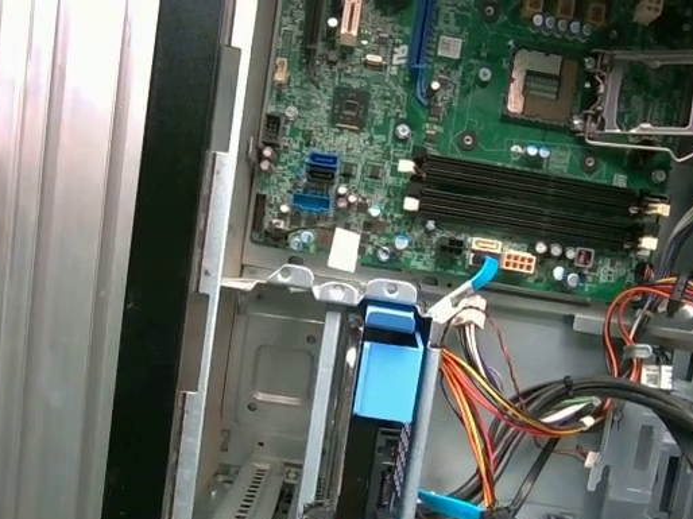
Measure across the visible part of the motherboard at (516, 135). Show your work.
Actual size ≈ 24.4 cm
Opposite edges: (266, 106), (671, 153)
Size in pixels = √((671 − 266)² + (153 − 106)²) = 408 px
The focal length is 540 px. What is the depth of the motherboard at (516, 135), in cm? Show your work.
Depth = focal length × actual size ÷ size in pixels = 540 × 24.4 ÷ 408 = 32.3 cm
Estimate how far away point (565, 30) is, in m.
0.314
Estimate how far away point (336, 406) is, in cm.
19.5
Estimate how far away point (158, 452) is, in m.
0.168
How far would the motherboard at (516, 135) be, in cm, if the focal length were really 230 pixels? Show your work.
Depth = focal length × actual size ÷ size in pixels = 230 × 24.4 ÷ 408 = 13.8 cm
